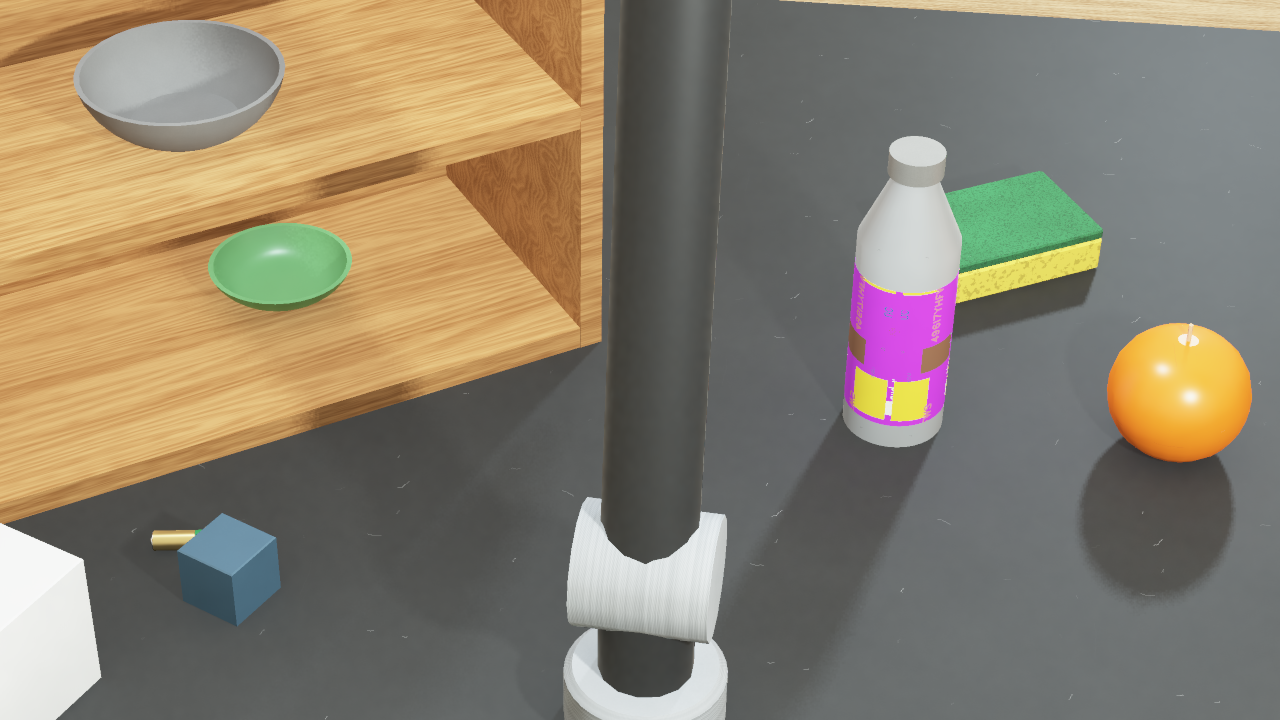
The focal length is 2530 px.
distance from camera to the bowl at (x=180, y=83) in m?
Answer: About 1.38 meters
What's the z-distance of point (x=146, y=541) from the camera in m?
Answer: About 1.34 meters
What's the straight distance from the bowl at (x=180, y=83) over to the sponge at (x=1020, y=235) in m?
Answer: About 0.51 meters
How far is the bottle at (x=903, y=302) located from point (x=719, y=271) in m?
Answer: About 0.22 meters
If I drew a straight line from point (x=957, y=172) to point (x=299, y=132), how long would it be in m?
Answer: About 0.48 meters
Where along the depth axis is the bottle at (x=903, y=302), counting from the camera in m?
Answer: About 1.35 meters
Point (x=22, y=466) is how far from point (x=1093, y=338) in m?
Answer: About 0.62 meters
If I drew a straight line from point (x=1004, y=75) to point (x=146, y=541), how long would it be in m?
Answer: About 0.71 meters
